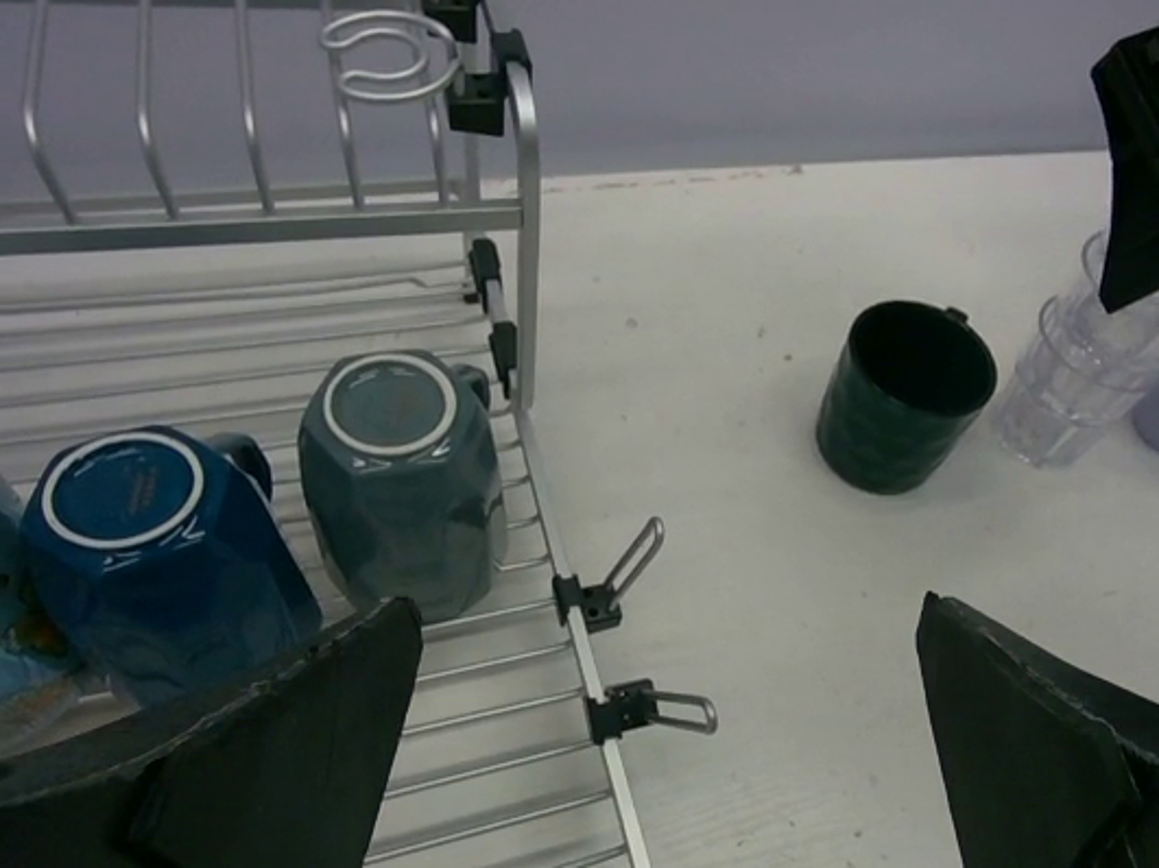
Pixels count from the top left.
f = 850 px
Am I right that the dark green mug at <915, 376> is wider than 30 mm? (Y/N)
Y
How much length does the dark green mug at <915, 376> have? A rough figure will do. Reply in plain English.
The maximum extent of the dark green mug at <915, 376> is roughly 116 mm.
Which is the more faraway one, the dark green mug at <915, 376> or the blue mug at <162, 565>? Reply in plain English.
Of the pair the dark green mug at <915, 376> and the blue mug at <162, 565>, the one farther out is the dark green mug.
